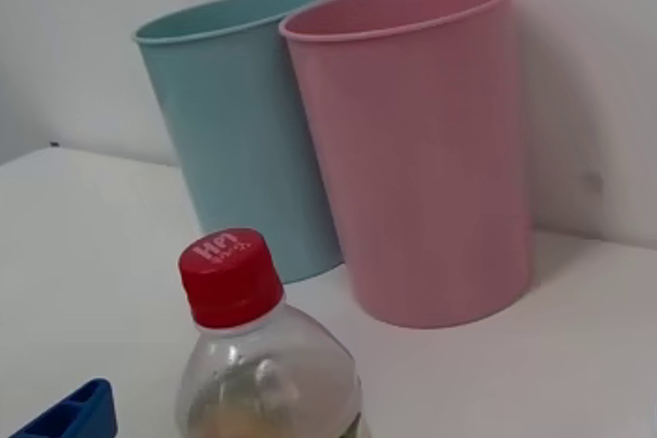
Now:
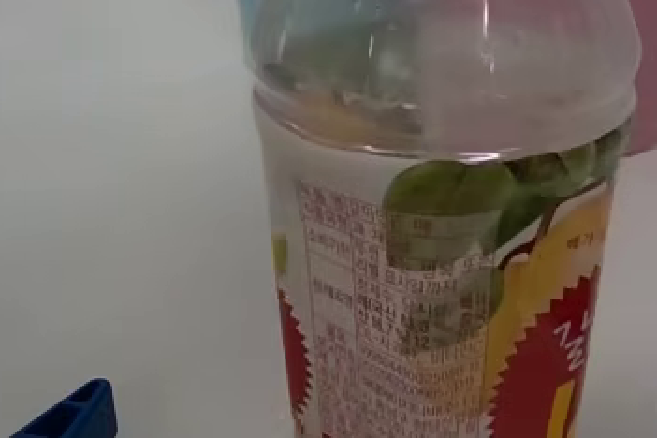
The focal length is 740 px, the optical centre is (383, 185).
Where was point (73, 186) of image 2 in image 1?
hidden
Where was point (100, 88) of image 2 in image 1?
[104, 317]
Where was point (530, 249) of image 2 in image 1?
out of view
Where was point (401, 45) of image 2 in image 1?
[233, 427]
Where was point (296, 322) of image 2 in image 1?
out of view
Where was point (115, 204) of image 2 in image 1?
[128, 423]
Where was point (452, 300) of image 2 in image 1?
out of view
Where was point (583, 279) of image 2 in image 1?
out of view
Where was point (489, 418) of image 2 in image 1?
out of view
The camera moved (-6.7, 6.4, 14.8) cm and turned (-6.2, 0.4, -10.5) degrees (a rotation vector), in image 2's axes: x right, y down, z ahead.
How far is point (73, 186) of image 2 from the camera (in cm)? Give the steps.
Match in image 1: hidden, so can't triangulate
Depth by eye ≈ 38.0 cm
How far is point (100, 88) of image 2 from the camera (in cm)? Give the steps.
Match in image 1: (104, 317)
Lens distortion: small
Corrected for the turn = (104, 317) rotated by (6.2, -0.4, 10.5) degrees = (89, 183)
Shift in y = 183 − 88 = 95 px
Pixels from centre = 183 − 185 = -2 px
Depth = (focal length × move down − pixels from centre × move ahead) ÷ shift = (740 × 6.4 − (-2) × 14.8) ÷ 95 = (4736 − (-29.6)) ÷ 95 = 4765.6 ÷ 95 = 50.2 cm
